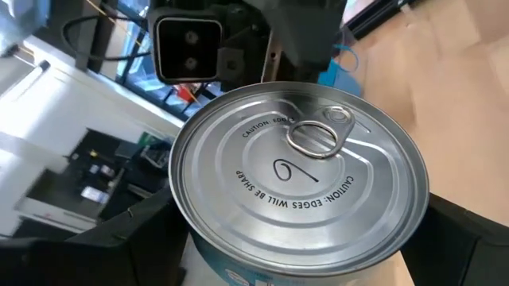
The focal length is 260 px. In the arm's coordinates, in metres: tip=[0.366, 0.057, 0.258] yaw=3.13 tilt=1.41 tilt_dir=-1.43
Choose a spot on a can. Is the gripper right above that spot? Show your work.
Can: at (298, 179)
Going straight down, the gripper lands at: (280, 190)
Offset right in the picture ≈ 0.017 m
Offset up in the picture ≈ -0.018 m, ignoring height (the point only appears above the landing spot because of the viewpoint)
Picture right, in the arm's axes = (cos(yaw), sin(yaw)) = (cos(3.13), sin(3.13)) = (-1.000, 0.012)
Picture up, in the arm's axes = (-sin(yaw), cos(yaw)) = (-0.012, -1.000)
Move = offset right × picture right + offset up × picture up = 0.017 × (-1.000, 0.012) + (-0.018) × (-0.012, -1.000) = (-0.017, 0.018) m
New position = tip + move = (0.366, 0.057) + (-0.017, 0.018) = (0.349, 0.075) m
Distance to move = √((-0.017)² + 0.018²) = 0.025 m
Lined up (within 0.02 m)? 0.025 ≥ 0.02, so no
